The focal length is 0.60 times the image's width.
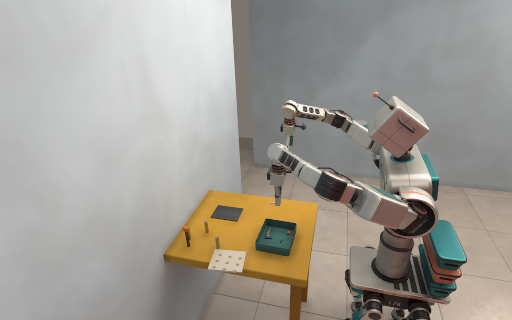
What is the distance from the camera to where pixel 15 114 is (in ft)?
2.52

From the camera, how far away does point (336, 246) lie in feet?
8.78

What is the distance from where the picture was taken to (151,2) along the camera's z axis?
125.9cm

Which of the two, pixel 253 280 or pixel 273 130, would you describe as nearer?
pixel 253 280

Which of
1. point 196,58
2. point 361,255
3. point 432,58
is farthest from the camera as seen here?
point 432,58

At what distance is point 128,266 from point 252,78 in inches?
103.10

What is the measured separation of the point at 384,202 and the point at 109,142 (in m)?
0.97

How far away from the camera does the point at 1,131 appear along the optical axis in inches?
29.14

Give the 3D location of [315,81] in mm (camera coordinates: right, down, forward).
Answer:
(629, -830, 3315)

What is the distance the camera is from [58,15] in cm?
85.8

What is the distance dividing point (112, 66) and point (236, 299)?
1786mm

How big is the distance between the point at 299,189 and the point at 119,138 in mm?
2567

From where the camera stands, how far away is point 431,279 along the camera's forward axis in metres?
1.55

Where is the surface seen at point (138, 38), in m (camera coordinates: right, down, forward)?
(-0.450, -0.465, 1.200)

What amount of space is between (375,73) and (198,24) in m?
2.09

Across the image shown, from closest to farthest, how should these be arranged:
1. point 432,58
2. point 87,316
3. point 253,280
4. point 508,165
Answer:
point 87,316, point 253,280, point 432,58, point 508,165

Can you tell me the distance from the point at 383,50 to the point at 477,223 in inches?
72.22

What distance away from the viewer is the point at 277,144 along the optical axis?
137.2 cm

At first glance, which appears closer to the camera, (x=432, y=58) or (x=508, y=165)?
(x=432, y=58)

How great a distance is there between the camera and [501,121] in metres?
3.04

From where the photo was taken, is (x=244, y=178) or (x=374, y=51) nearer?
(x=374, y=51)

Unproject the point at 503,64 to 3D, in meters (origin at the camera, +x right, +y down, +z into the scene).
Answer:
(2.230, -0.860, 2.825)

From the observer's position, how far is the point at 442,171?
3.40 m
